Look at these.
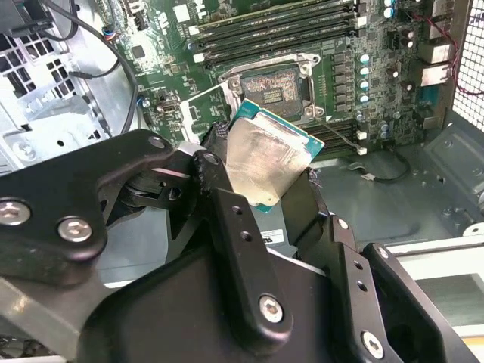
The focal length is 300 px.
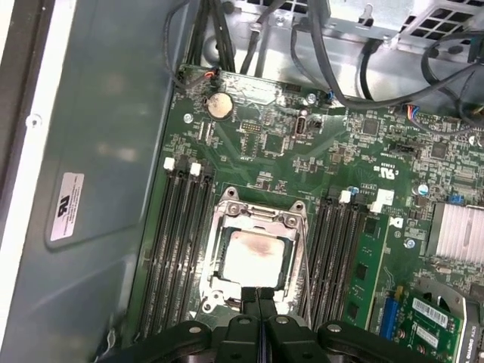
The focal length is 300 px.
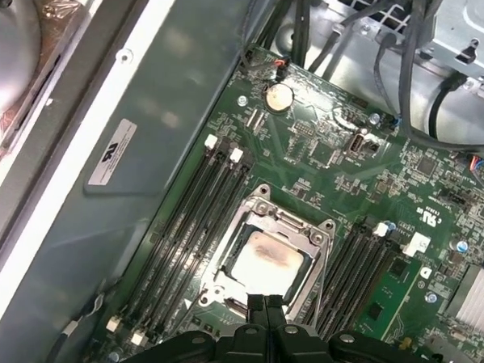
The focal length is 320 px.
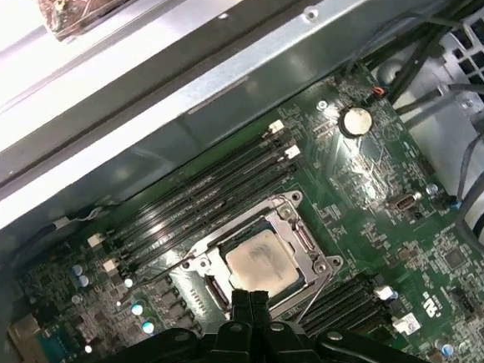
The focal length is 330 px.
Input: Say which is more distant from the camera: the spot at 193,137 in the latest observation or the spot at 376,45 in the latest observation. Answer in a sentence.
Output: It's the spot at 376,45 in the latest observation.
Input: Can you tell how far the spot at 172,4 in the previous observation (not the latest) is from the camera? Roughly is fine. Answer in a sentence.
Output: The depth is 97 millimetres.
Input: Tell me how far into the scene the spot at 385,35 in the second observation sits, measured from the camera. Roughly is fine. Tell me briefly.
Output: Approximately 169 millimetres.
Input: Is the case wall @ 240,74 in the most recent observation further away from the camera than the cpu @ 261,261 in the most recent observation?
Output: no
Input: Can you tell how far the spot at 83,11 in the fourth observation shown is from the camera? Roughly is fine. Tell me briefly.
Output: Depth: 256 millimetres.
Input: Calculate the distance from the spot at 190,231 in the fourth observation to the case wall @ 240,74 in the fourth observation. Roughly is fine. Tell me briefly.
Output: About 163 millimetres, straight-line.
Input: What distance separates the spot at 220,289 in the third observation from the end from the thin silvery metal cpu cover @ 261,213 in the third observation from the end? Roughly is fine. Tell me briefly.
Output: Around 68 millimetres, point to point.
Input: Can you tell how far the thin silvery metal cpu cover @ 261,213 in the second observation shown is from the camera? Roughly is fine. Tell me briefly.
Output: Looks like 235 millimetres.
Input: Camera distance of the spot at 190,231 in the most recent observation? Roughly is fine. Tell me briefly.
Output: About 239 millimetres.
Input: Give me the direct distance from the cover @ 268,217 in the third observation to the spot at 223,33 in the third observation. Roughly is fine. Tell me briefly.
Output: 125 millimetres or so.
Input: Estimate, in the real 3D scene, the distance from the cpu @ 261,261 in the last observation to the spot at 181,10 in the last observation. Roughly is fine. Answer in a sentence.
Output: I get 209 millimetres.
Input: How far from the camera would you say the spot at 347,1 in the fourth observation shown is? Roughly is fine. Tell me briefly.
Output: Approximately 95 millimetres.
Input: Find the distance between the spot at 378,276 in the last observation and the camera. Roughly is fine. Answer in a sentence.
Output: The camera is 225 millimetres from the spot at 378,276 in the last observation.
